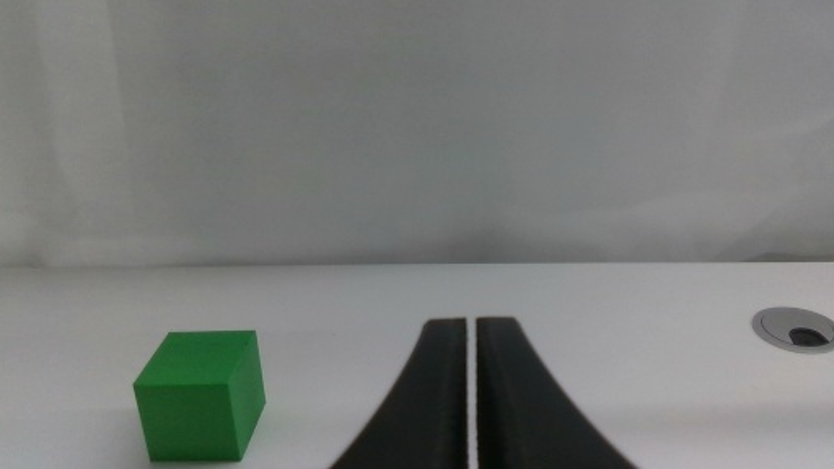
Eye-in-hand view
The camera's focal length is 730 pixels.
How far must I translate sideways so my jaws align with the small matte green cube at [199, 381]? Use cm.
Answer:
left: 13.4
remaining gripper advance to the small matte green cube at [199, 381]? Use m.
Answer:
0.219
